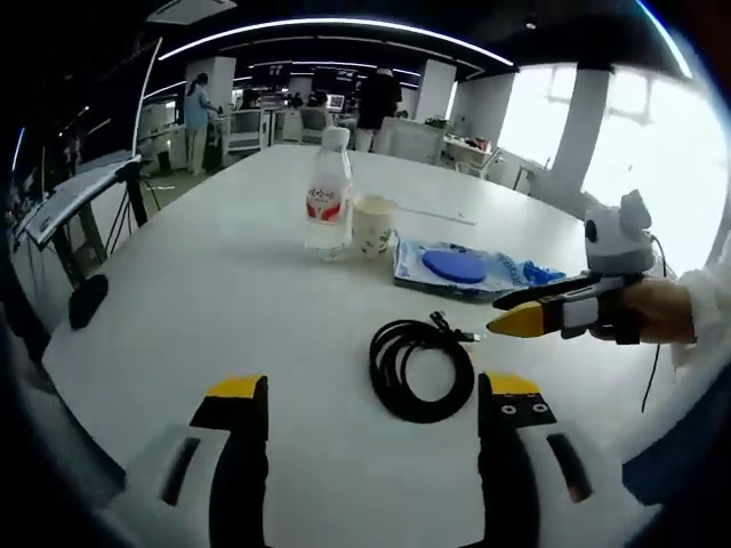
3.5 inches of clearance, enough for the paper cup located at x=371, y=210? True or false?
true
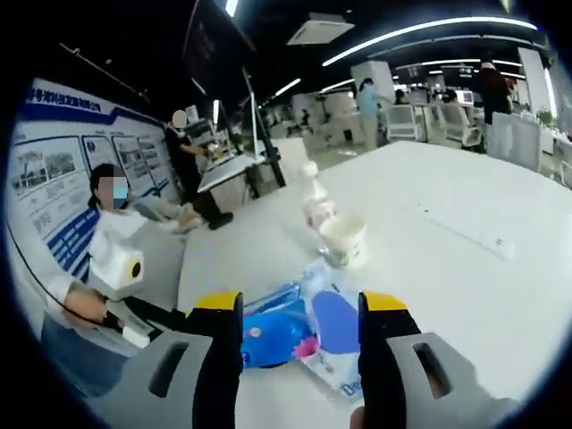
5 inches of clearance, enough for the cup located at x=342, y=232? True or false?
true
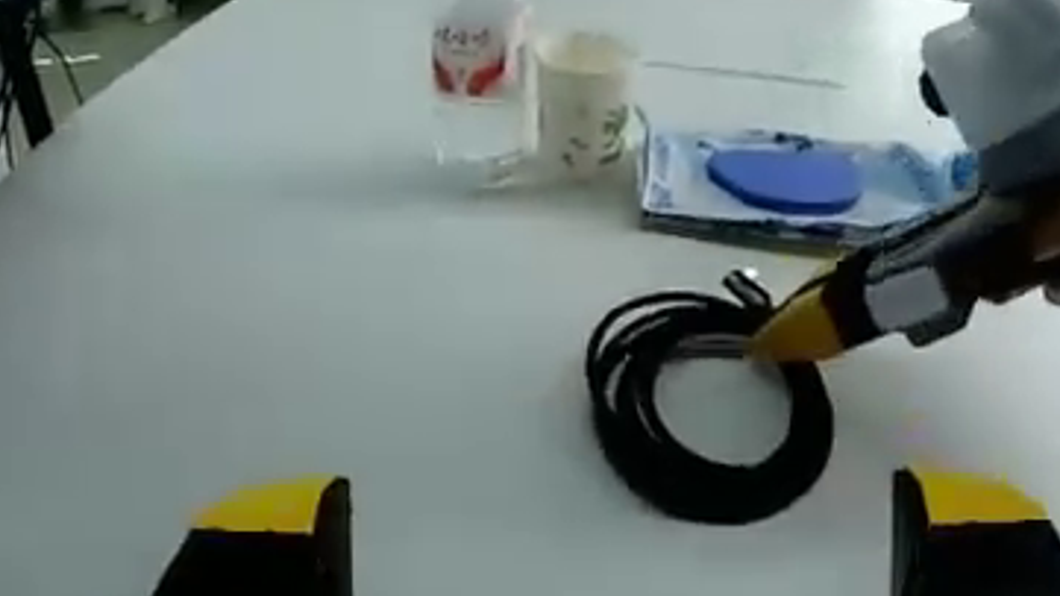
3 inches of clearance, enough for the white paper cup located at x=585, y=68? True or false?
true
